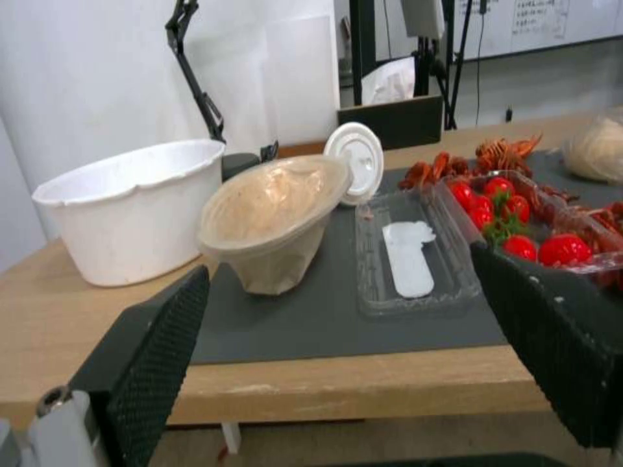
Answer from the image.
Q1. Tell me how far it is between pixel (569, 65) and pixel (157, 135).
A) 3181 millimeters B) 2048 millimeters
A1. A) 3181 millimeters

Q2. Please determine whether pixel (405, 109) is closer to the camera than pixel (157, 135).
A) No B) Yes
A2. B) Yes

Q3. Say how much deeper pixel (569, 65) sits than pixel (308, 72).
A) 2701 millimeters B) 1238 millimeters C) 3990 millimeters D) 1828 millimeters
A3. D) 1828 millimeters

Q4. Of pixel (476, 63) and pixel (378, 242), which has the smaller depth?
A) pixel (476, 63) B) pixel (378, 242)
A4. B) pixel (378, 242)

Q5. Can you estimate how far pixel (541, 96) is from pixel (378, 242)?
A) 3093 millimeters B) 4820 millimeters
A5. A) 3093 millimeters

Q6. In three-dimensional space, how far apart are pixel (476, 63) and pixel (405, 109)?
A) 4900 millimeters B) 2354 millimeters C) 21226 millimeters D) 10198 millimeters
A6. B) 2354 millimeters

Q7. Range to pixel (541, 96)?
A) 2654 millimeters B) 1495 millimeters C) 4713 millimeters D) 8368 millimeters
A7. A) 2654 millimeters

